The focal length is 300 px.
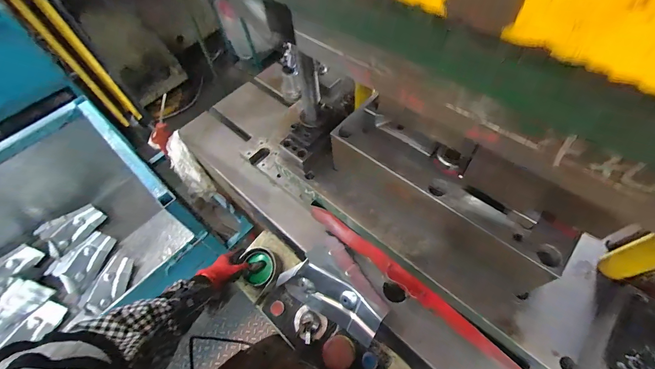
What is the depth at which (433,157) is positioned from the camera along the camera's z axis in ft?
1.453

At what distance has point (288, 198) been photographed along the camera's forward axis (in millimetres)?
718

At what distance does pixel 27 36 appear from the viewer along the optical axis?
61.88 inches

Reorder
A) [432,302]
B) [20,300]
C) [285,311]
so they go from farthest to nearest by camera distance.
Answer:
[20,300], [285,311], [432,302]

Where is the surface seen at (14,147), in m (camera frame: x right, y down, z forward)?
(-1.024, -0.122, 0.971)

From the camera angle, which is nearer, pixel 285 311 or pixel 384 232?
pixel 384 232

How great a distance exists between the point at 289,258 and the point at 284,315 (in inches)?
4.65

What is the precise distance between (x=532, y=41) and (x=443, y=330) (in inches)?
21.03

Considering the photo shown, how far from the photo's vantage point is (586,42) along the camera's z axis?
134mm

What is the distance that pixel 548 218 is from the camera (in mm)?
395

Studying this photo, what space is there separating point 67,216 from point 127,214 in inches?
7.45

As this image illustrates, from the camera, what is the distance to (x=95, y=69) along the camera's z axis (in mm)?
671

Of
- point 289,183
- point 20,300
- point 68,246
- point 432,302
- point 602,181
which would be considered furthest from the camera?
point 68,246

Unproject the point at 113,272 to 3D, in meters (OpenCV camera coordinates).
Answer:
(-0.761, 0.313, 1.055)

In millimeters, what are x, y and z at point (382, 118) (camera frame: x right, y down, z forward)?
(88, -105, 473)

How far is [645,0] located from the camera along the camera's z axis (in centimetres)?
11.3

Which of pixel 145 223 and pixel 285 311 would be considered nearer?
pixel 285 311

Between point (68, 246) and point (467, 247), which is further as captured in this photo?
point (68, 246)

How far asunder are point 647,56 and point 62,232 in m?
1.517

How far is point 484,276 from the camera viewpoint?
0.475m

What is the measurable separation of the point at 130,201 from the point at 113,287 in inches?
14.99

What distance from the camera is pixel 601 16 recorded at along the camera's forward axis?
125mm
